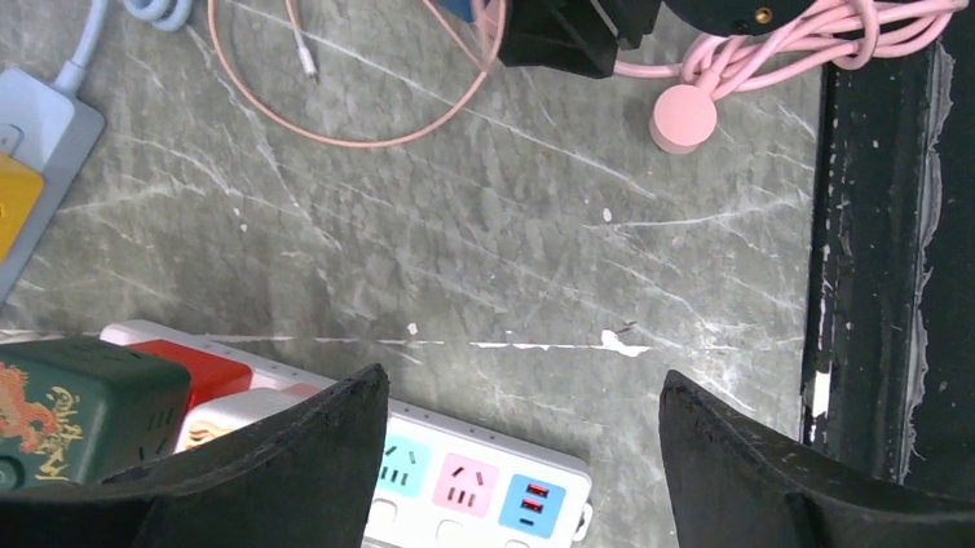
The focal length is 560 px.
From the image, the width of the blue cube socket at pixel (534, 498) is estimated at 1.3 inches.
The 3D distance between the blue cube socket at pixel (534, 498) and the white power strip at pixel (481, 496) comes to 1.2 inches.
